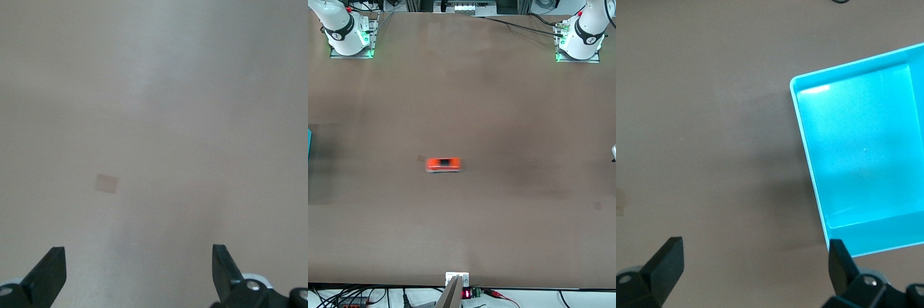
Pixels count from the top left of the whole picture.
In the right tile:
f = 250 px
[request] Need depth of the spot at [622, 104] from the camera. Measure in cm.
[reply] 52.7 cm
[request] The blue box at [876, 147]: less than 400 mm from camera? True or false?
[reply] false
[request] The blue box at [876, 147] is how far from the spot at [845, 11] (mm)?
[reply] 267 mm
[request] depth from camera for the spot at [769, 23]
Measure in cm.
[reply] 47.9 cm
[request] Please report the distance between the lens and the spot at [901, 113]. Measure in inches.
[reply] 18.7 in
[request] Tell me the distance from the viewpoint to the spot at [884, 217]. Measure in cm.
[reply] 50.4 cm
